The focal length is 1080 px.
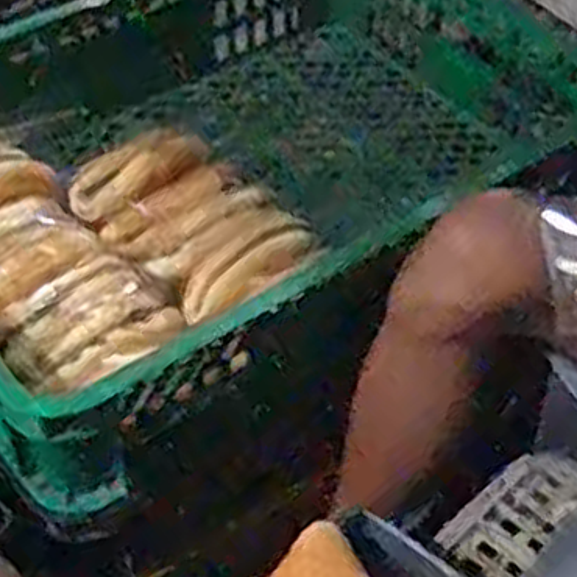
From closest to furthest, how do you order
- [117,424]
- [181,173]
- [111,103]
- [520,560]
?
[117,424] < [520,560] < [181,173] < [111,103]

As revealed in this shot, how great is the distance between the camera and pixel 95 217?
1.011 meters

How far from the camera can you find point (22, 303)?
884mm

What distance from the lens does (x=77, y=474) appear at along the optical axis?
0.817m

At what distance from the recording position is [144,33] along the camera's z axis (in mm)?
1119

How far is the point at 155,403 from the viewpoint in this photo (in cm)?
78.4

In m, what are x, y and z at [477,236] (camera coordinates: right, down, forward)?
(0.146, -0.040, 0.846)

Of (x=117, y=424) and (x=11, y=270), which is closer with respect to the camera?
(x=117, y=424)

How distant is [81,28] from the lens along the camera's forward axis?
108.3 cm

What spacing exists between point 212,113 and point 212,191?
23.4cm

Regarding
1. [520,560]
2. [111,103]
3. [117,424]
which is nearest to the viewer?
[117,424]

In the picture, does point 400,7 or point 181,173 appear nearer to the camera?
point 181,173

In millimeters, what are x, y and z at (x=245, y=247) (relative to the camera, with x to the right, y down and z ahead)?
(-36, -34, 903)

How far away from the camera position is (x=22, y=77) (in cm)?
106.1

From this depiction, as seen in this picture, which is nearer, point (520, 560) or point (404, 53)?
point (520, 560)

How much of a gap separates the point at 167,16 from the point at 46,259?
0.346 m

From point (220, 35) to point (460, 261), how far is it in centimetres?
45.1

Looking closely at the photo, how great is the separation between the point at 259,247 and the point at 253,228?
20 millimetres

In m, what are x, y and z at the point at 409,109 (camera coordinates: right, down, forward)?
(0.131, -0.193, 1.200)

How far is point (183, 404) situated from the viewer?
0.814 metres

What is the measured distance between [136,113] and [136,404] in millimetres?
453

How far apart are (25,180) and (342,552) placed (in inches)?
18.30

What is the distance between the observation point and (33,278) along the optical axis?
898 millimetres
